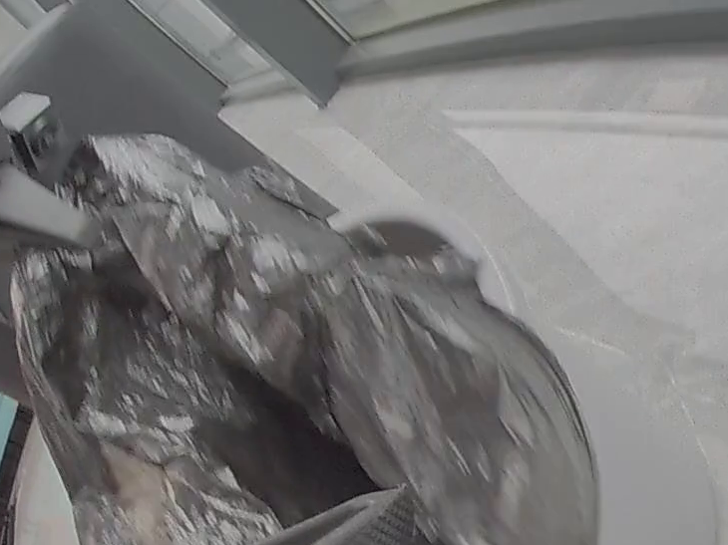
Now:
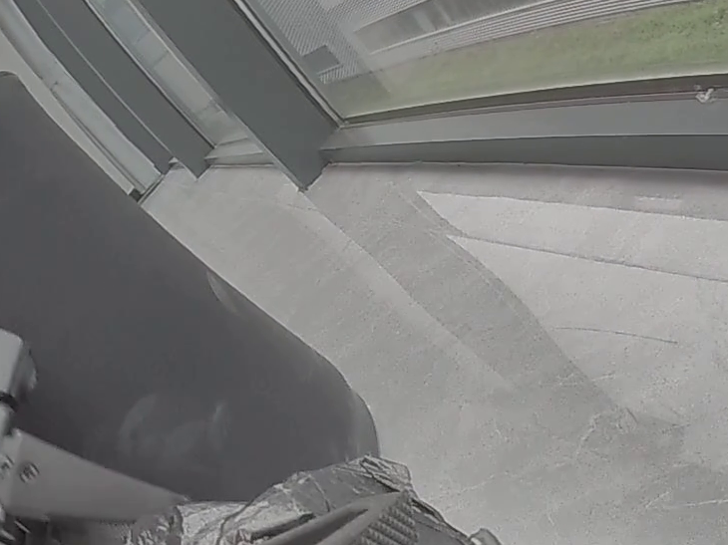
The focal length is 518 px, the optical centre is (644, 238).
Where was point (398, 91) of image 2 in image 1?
[404, 8]
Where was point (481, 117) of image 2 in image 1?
[484, 19]
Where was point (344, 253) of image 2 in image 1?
[368, 154]
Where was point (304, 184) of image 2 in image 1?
[323, 101]
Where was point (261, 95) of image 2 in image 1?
[277, 22]
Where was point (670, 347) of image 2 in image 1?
[651, 186]
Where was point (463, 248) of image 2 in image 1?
[475, 132]
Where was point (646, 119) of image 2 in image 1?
[629, 5]
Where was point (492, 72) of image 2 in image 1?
out of view
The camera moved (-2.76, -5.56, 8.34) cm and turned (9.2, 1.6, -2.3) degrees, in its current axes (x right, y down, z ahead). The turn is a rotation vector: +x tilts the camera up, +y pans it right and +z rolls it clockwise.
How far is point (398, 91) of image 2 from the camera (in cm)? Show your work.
Match in image 1: (404, 8)
Lens distortion: too large to triangulate
Depth ≈ 83.7 cm
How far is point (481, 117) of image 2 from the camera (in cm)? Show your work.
Match in image 1: (484, 19)
Lens distortion: too large to triangulate
Depth ≈ 71.2 cm
